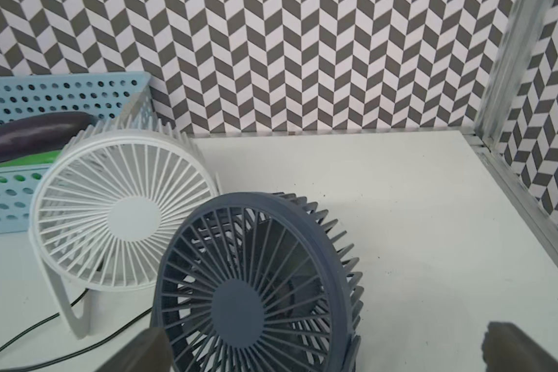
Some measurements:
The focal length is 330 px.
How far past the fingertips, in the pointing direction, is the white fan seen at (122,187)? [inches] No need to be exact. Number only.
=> 6
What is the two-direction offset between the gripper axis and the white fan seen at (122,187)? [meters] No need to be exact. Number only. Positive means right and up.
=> (-0.14, -0.05)
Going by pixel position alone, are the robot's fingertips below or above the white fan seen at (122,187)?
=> below
